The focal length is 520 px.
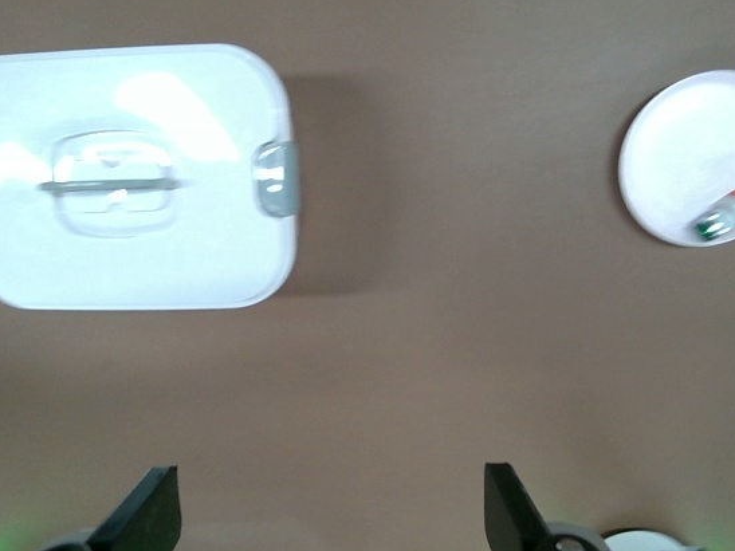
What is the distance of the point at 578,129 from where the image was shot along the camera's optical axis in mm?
585

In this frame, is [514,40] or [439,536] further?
[439,536]

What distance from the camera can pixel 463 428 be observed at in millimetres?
659

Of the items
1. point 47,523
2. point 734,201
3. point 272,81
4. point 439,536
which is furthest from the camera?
point 47,523

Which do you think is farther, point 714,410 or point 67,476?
point 67,476

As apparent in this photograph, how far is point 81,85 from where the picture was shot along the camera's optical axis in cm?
47.0

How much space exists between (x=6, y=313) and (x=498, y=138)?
2.213 feet

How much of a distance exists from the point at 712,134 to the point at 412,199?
33.6 centimetres

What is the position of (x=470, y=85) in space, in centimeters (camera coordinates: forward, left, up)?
(58.7, -11.5, 21.4)

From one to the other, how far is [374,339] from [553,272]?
230 mm

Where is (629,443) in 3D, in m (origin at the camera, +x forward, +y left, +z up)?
(0.643, -0.329, -0.211)

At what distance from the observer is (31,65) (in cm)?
47.0

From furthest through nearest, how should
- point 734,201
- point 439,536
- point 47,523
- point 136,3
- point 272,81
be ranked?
point 47,523, point 439,536, point 136,3, point 734,201, point 272,81

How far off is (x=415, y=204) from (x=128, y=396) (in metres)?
0.460

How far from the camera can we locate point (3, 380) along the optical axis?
2.324 feet

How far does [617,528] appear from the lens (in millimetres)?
666

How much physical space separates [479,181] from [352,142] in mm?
155

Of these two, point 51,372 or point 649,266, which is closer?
point 649,266

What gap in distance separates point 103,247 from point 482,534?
0.584m

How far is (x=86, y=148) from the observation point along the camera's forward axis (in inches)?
18.93

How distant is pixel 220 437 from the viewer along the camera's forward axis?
693 mm

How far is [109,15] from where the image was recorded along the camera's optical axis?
60.8 cm

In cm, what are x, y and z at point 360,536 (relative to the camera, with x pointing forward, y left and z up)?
(70.2, 1.0, -35.9)
